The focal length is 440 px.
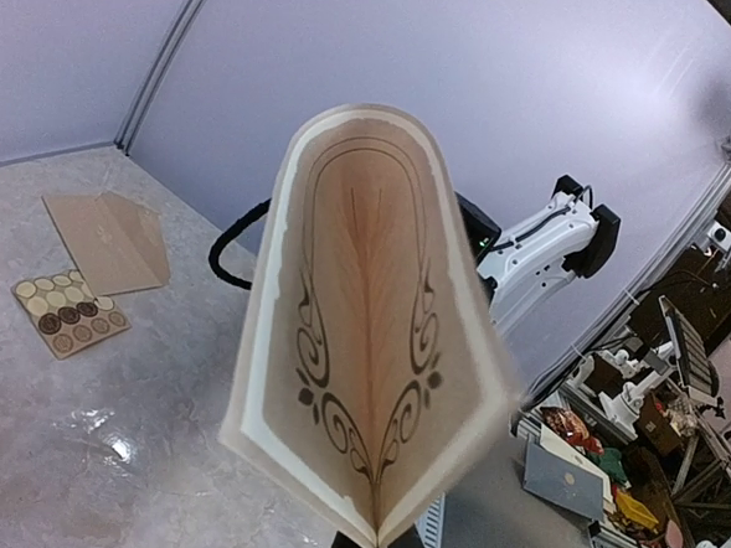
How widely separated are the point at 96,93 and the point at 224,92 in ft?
0.821

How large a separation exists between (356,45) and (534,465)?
83.1 centimetres

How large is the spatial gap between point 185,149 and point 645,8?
93.2cm

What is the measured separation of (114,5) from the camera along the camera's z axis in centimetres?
54.3

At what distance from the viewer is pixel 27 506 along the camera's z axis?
24.5 centimetres

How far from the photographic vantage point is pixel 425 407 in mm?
76

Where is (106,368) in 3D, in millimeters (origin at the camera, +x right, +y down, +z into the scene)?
(-278, 100, 407)

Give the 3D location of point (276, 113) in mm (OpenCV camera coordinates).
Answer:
(-166, -298, 769)

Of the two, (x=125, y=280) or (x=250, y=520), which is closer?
(x=250, y=520)

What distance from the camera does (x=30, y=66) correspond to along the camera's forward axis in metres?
0.469

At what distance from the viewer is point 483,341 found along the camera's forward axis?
66 mm

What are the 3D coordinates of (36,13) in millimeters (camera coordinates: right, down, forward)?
(-457, -365, 412)

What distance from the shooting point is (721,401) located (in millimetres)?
3137

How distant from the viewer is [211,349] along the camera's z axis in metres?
0.536

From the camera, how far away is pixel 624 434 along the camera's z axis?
119.2cm

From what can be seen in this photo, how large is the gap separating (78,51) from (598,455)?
1336mm

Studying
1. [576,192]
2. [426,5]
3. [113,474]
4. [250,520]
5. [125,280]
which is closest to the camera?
[113,474]

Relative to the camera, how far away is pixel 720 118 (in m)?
0.603

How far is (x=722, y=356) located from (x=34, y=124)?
5.061 meters

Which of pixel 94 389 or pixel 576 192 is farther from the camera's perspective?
pixel 576 192

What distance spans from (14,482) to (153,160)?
0.746 meters

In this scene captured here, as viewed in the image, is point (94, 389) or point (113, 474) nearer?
point (113, 474)

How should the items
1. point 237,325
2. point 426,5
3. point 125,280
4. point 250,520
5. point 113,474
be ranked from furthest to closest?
point 426,5 > point 237,325 > point 125,280 > point 250,520 > point 113,474
